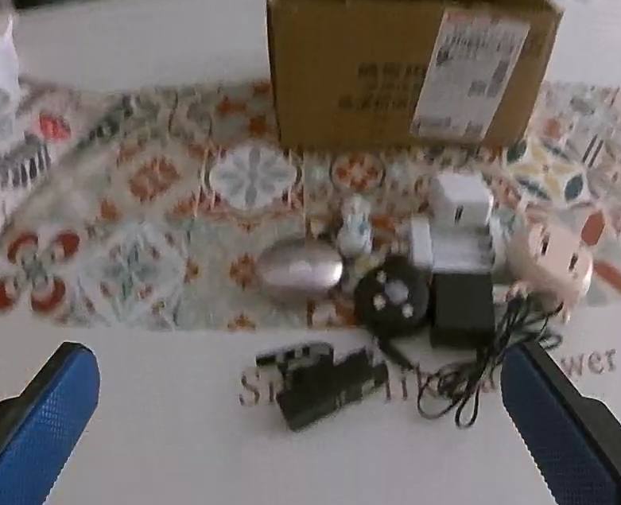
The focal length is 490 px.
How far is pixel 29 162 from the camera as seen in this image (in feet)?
1.31

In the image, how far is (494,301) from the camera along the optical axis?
0.34m

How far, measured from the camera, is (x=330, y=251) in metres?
0.35

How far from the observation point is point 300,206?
16.13 inches

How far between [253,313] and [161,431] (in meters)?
0.11

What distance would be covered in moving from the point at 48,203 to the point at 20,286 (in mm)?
93

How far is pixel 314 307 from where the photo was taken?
1.158 feet

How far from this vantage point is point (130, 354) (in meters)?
0.33

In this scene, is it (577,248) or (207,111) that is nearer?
(577,248)

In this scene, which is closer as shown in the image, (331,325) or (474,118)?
(331,325)

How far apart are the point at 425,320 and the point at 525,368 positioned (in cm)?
22.6

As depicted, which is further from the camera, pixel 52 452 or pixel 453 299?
pixel 453 299

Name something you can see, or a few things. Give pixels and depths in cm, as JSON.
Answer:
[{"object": "black clip", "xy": [322, 384], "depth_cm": 29.5}, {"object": "silver oval case", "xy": [302, 273], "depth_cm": 33.7}, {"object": "floral pouch", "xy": [4, 161], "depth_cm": 38.1}, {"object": "open cardboard box", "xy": [409, 50], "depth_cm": 34.7}, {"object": "black round fob", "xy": [390, 297], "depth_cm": 32.6}, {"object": "white charger", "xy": [457, 217], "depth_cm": 36.9}]

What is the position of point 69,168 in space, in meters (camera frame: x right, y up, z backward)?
(-0.244, 0.082, -0.447)

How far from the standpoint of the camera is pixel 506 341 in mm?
307

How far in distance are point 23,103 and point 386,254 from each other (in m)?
0.37

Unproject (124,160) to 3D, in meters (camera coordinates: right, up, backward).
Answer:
(-0.183, 0.088, -0.450)

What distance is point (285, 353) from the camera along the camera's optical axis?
328mm
